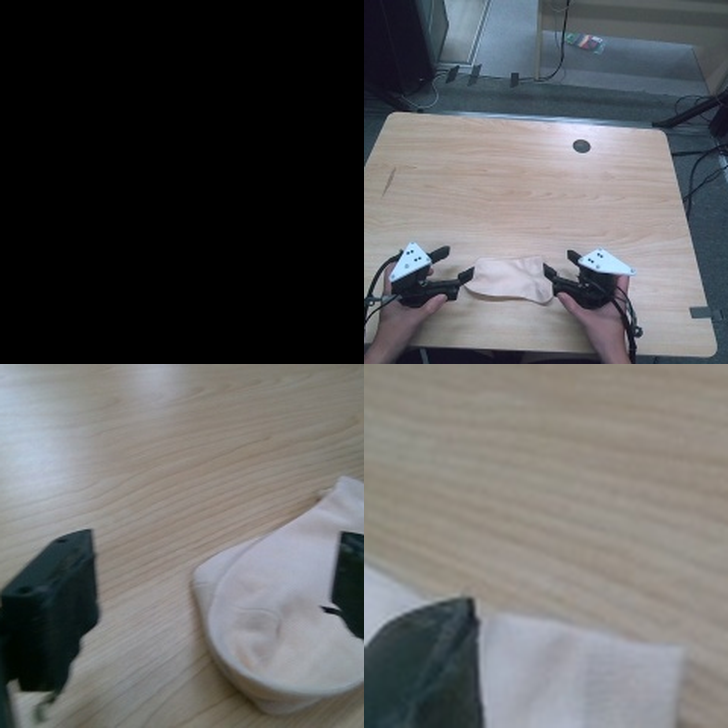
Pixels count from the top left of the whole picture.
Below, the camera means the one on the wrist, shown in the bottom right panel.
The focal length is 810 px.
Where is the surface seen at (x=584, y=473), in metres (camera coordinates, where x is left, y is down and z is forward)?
(-0.012, -0.020, 0.235)

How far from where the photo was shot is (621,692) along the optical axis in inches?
5.86

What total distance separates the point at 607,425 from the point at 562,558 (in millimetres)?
58

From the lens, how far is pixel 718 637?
176 mm

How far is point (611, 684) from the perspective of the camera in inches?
5.96

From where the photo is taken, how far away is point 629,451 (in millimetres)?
237

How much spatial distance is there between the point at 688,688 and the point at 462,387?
163 millimetres

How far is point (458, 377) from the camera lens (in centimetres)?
30.1

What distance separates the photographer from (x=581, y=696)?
0.153 m

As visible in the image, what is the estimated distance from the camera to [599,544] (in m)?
0.211

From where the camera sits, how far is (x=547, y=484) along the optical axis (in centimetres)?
23.6

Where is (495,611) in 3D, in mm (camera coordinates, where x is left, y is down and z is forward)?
(12, 16, 204)

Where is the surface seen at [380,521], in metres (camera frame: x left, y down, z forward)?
(0.048, -0.007, 0.247)

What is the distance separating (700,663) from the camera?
0.563ft
